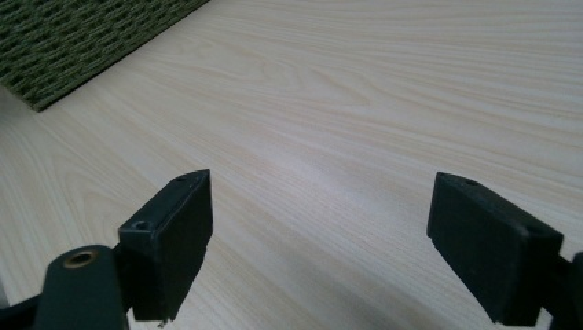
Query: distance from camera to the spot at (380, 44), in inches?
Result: 9.8 in.
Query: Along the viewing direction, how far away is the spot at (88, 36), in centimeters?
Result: Maybe 34.3 cm.
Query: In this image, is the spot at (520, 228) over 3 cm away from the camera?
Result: Yes.
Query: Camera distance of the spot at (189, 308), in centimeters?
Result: Maybe 15.2 cm.
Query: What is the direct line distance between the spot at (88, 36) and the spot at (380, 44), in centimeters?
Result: Approximately 32.7 cm.
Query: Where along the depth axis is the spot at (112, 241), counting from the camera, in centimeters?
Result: About 19.1 cm from the camera.
